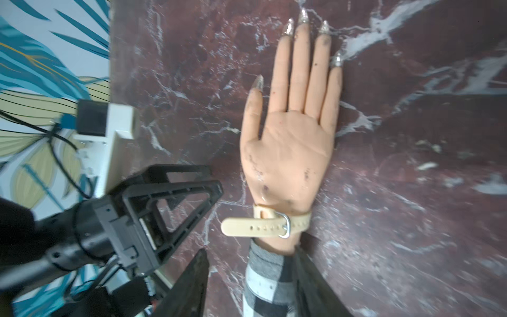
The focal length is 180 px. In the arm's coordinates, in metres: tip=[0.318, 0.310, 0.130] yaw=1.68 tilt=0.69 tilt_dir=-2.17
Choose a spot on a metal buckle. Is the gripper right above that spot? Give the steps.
Metal buckle: pixel (286, 227)
Going straight down, the gripper lands at: (295, 215)
Gap right in the picture ≈ -0.004 m
Gap up in the picture ≈ -0.008 m
Picture right, in the arm's axes = (cos(yaw), sin(yaw)) = (cos(1.68), sin(1.68)) = (-0.109, 0.994)
Picture up, in the arm's axes = (-sin(yaw), cos(yaw)) = (-0.994, -0.109)
Move = gap right * picture right + gap up * picture up = -0.004 * (-0.109, 0.994) + (-0.008) * (-0.994, -0.109) = (0.008, -0.003) m
New position = tip + move = (0.318, 0.310) + (0.008, -0.003) = (0.326, 0.307) m
Distance to move = sqrt(0.008^2 + (-0.003)^2) = 0.009 m
Lined up (within 0.02 m)? 0.009 < 0.02, so yes
